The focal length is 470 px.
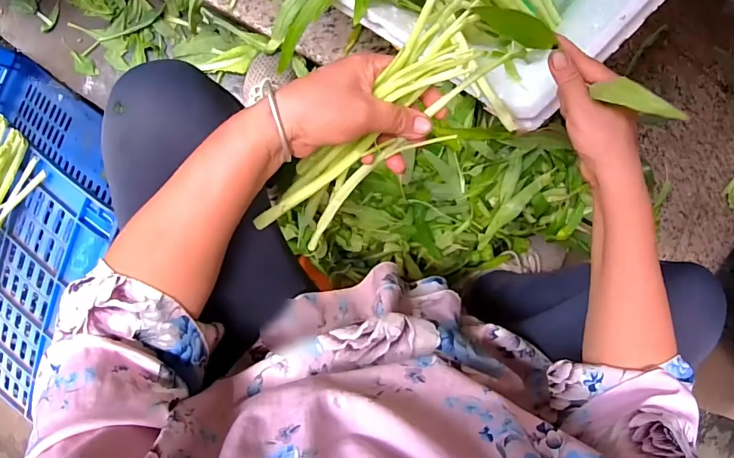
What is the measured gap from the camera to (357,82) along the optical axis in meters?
0.312

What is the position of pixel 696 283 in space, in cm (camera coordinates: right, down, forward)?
(34.7, 7.0, 40.6)

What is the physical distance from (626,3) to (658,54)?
394 millimetres

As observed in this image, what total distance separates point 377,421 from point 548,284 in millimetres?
397

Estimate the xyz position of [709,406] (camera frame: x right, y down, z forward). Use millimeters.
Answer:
(836, 492, 882)

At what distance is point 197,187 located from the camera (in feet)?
0.961

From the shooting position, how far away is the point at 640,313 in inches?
12.63

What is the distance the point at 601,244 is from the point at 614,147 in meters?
0.084

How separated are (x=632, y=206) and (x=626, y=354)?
121mm

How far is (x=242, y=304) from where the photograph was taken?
0.404 m

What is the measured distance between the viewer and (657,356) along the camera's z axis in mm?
314

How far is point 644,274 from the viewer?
32.2 cm

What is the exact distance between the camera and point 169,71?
12.07 inches

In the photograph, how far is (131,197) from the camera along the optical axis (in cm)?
34.0

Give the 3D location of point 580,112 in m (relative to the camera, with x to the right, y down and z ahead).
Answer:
(0.163, -0.088, 0.322)

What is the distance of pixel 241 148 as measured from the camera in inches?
11.61

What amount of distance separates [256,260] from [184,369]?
0.414 ft

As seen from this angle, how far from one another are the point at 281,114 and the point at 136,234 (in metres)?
0.130
